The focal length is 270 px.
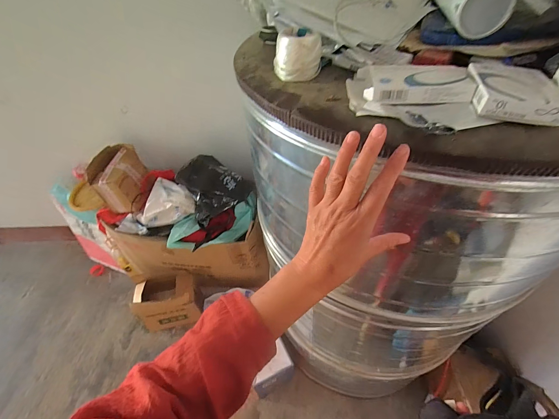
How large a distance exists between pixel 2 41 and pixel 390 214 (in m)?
2.08

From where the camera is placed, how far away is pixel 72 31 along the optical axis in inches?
61.96

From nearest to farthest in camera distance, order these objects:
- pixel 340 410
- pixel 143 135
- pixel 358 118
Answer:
1. pixel 358 118
2. pixel 340 410
3. pixel 143 135

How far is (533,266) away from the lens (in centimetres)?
48.8

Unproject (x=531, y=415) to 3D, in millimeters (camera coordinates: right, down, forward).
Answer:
(301, 246, 317)

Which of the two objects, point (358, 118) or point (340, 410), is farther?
point (340, 410)

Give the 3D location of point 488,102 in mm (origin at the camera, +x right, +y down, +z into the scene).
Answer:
(220, -113, 280)

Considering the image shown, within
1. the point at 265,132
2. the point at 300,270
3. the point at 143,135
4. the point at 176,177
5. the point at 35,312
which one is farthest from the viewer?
the point at 35,312

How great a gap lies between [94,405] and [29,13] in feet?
6.79

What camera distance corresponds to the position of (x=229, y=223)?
1.16 metres

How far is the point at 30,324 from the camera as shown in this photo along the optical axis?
4.787 ft

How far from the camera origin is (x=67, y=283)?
5.203 ft

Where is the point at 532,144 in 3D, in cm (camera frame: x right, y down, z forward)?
(26.5, -6.8, 27.8)

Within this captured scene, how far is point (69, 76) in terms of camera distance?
66.86 inches

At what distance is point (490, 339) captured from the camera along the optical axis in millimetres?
1039

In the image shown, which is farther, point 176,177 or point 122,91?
point 122,91

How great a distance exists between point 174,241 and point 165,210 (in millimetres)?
149

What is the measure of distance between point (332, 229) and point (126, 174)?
109.3cm

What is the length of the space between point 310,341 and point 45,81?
82.30 inches

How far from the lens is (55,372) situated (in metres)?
1.32

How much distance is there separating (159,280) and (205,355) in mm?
1186

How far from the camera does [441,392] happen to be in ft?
3.52

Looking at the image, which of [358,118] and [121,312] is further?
[121,312]
